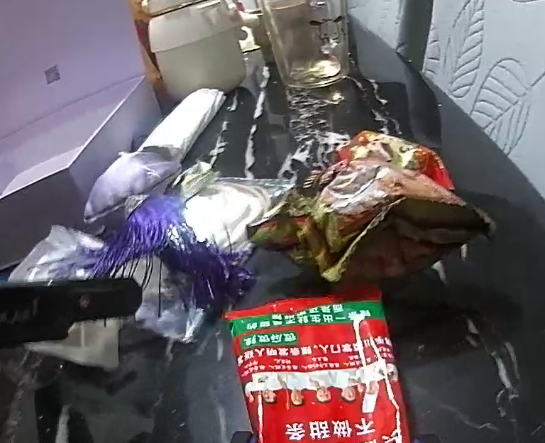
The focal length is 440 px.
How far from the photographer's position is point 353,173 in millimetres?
168

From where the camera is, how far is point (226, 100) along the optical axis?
47.1cm

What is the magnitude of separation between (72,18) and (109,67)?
0.263 ft

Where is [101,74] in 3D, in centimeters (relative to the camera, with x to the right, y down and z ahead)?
(-19.1, -17.1, 44.6)

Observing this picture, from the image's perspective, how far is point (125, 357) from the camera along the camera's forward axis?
0.645 ft

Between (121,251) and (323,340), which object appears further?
(121,251)

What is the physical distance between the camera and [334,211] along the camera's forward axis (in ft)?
0.51

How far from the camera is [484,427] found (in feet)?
0.41

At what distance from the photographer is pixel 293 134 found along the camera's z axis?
351 mm

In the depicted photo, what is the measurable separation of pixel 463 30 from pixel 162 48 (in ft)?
1.01

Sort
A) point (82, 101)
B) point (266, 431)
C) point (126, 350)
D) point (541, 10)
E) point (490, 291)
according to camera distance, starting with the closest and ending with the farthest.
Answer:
point (266, 431) < point (490, 291) < point (126, 350) < point (541, 10) < point (82, 101)

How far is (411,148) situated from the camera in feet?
0.76

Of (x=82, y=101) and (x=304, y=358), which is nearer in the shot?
(x=304, y=358)

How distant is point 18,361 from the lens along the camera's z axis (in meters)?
0.22

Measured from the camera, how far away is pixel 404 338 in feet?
0.54

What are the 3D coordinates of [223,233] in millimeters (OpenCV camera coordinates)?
(-25, 5, 222)

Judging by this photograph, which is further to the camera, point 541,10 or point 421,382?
point 541,10

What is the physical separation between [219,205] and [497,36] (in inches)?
11.94

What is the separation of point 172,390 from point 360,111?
0.910 feet

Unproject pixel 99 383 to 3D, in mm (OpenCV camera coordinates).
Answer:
(-85, 72, 187)

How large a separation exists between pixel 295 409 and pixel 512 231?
15.8 centimetres

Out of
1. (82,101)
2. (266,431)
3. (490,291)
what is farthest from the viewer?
(82,101)

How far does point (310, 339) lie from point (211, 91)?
362 mm
